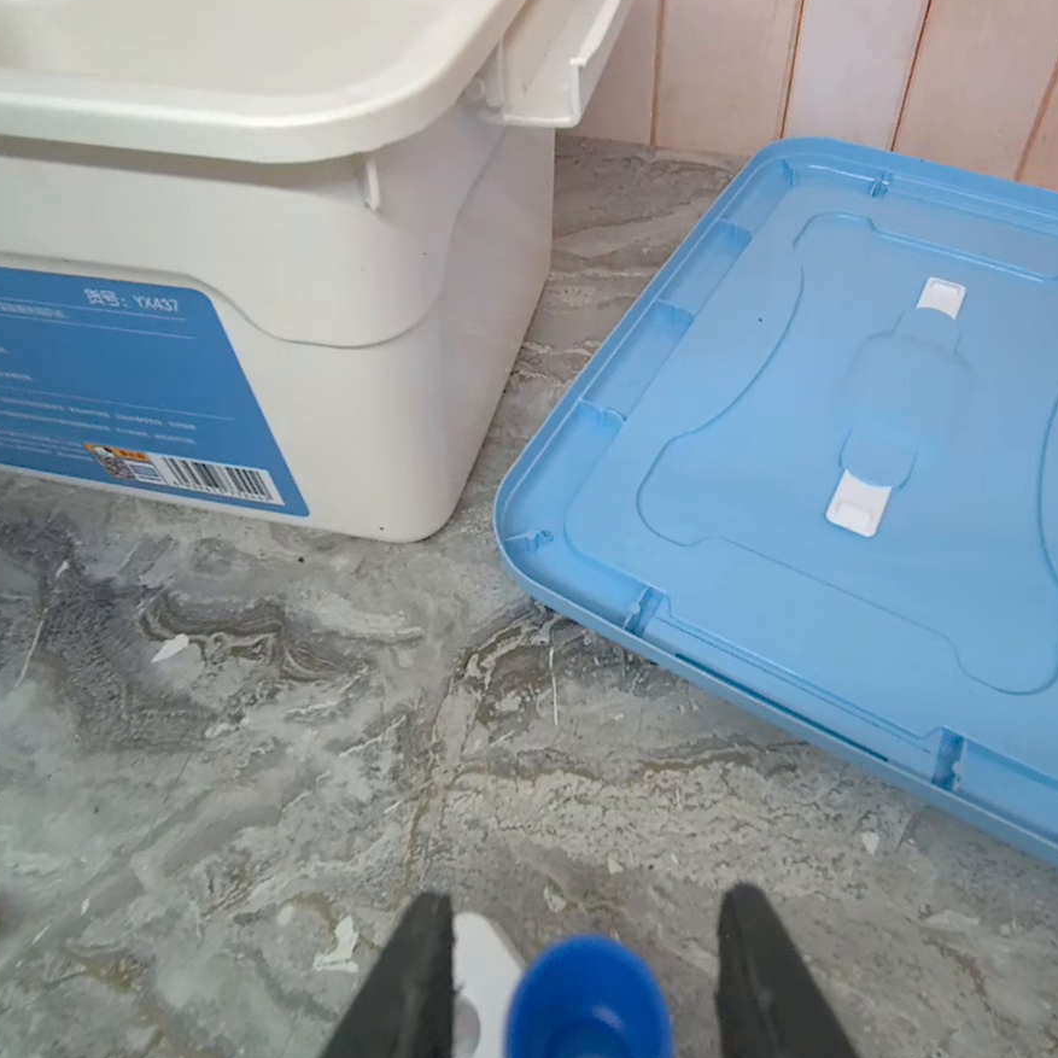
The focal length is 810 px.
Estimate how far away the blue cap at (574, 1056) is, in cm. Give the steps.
True size ≈ 1.5 cm
Opposite edges: (506, 1056), (672, 1056)
Apparent size = 672 - 506 = 166 px
Distance from the camera = focal length * true size / apparent size = 810 * 1.5 / 166 = 7.3 cm
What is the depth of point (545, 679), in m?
0.275
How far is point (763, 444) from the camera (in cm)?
33.3
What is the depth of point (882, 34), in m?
0.438
